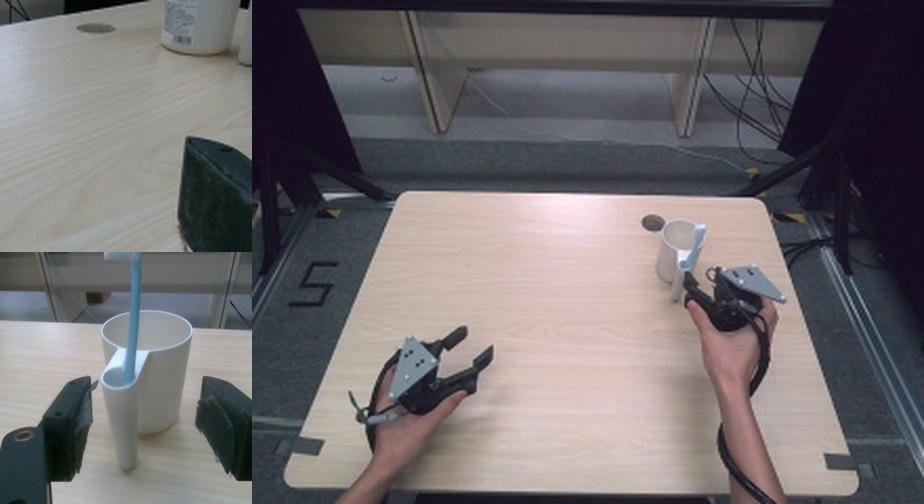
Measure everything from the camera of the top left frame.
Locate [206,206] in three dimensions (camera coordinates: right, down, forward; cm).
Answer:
(1.6, 1.7, 9.1)

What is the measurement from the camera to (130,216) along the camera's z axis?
0.204m

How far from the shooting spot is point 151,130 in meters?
0.286

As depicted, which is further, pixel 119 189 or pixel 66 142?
pixel 66 142

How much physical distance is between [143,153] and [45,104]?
9.5cm

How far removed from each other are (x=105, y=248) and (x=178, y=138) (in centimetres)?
11.6

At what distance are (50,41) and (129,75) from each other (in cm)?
12.9

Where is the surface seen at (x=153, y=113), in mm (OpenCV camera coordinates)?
(18, -9, 311)

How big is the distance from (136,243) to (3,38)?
337 mm

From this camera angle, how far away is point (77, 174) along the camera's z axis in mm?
231

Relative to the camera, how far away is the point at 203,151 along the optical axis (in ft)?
0.312

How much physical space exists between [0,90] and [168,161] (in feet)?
0.504

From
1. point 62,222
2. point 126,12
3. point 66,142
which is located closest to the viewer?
point 62,222

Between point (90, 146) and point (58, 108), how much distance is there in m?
0.059

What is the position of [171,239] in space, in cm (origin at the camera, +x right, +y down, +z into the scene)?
(1.9, 5.2, 19.3)

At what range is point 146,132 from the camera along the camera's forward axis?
28.4cm

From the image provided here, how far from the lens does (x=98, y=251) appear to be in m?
0.181

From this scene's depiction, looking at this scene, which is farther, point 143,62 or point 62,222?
point 143,62

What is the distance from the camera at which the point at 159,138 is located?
0.278 meters

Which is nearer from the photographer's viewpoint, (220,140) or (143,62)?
(220,140)

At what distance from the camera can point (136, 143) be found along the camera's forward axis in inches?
10.57

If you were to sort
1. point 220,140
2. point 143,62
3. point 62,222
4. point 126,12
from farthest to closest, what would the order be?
1. point 126,12
2. point 143,62
3. point 220,140
4. point 62,222

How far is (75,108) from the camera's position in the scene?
30.9cm
